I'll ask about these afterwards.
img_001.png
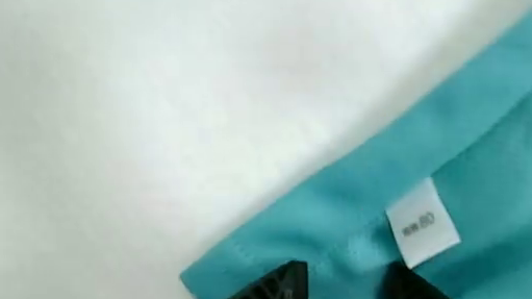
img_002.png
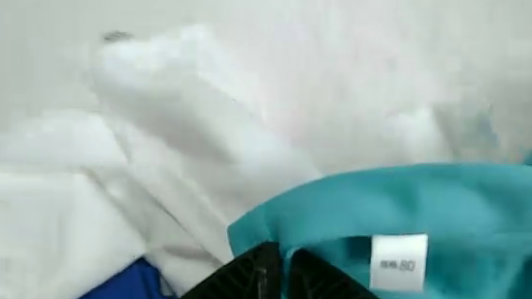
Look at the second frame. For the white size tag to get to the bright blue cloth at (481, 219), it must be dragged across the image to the right.
